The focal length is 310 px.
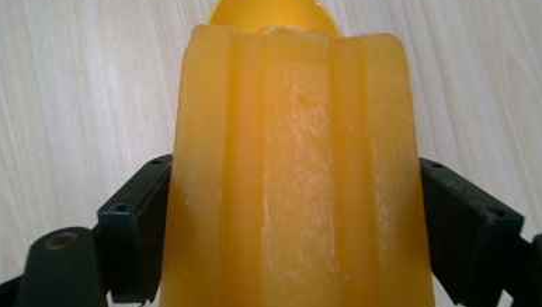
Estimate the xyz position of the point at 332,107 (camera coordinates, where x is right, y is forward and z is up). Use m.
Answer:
(0.016, 0.080, 0.012)

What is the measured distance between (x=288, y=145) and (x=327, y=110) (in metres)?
0.014

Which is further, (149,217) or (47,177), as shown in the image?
(47,177)

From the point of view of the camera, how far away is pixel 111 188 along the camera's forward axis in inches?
7.58

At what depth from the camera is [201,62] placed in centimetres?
8.2

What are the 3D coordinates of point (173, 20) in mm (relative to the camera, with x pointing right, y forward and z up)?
(-66, 202, 90)

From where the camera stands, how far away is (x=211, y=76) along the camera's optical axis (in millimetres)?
81

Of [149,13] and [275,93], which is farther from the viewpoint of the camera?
[149,13]

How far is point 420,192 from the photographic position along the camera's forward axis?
0.263 feet

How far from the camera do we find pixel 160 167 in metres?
0.084

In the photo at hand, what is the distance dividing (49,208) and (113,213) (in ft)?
0.548

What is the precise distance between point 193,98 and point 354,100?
42mm

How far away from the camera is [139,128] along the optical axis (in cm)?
19.6

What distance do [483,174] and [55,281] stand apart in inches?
9.38

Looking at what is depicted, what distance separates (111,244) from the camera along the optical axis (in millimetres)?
65

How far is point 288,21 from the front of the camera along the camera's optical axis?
0.154m

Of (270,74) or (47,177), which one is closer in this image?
(270,74)

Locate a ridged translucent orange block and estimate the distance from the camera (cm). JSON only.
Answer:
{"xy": [294, 184], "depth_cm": 7.6}
